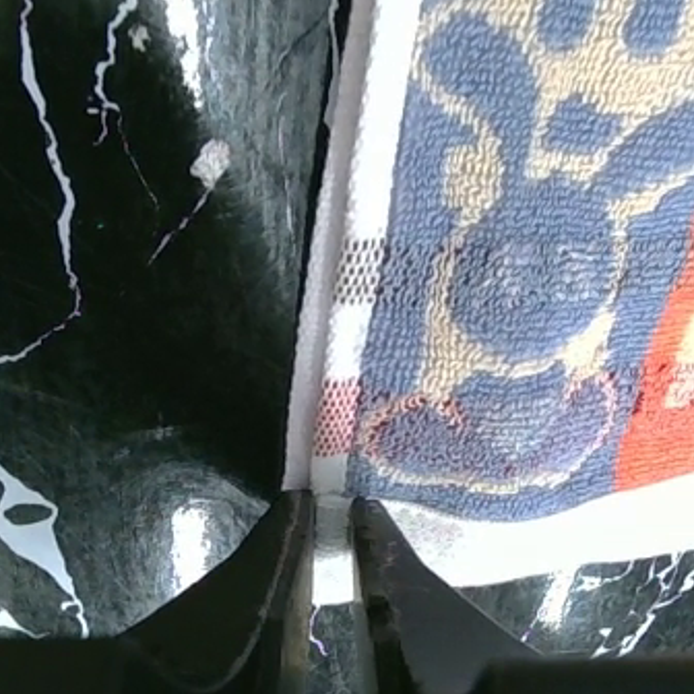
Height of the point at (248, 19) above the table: 0 millimetres
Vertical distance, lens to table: 112 millimetres
